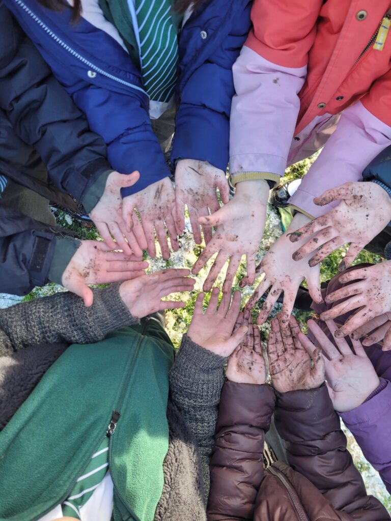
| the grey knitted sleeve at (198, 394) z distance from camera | 70 cm |
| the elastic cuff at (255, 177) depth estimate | 69 cm |
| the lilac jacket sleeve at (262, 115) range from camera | 67 cm |
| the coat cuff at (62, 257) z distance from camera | 69 cm |
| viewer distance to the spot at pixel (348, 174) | 70 cm |
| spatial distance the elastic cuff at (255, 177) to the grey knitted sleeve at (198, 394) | 36 cm |
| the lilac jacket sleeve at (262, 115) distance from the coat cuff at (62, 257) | 39 cm |
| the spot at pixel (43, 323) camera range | 68 cm |
